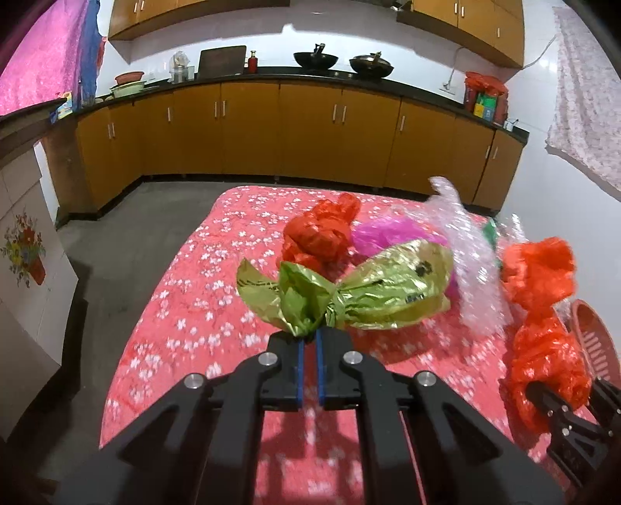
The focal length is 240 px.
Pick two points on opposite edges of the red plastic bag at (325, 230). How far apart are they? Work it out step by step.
Actual span ~ 6.1 cm
Opposite edges: (291, 219), (350, 239)
Apparent span = sqrt((350 - 291)**2 + (239 - 219)**2) = 62 px
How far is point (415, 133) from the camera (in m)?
1.31
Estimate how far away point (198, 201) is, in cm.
138.5
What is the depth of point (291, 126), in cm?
133.3
